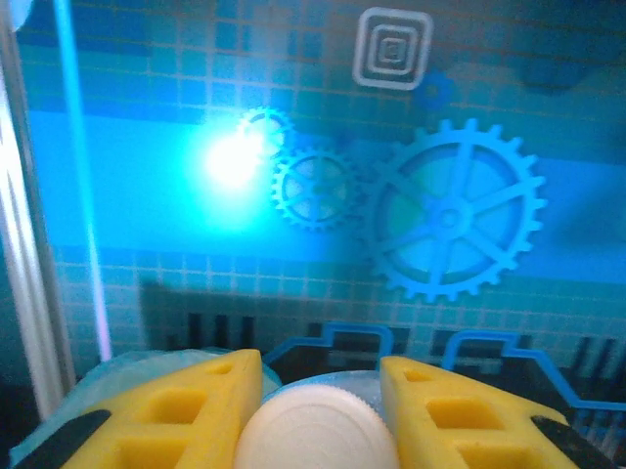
I'm trying to figure out how much farther back the surface at column 535, row 347 is than the surface at column 137, row 38. Any idea (centimeters)? Round it. Answer: around 19 centimetres
Depth ordering question: the surface at column 233, row 80 in front of the surface at column 21, row 375 relative to the camera? Answer yes or no. Answer: yes
In this image, is the surface at column 246, row 118 over 30 centimetres away from the camera? Answer yes or no. Answer: yes
How distant is the surface at column 21, row 375 from the surface at column 478, row 158 (centimeters)? Round it. Answer: around 75 centimetres
what depth is the surface at column 478, row 158 at
[centimeters] Round it. Answer: around 54 centimetres
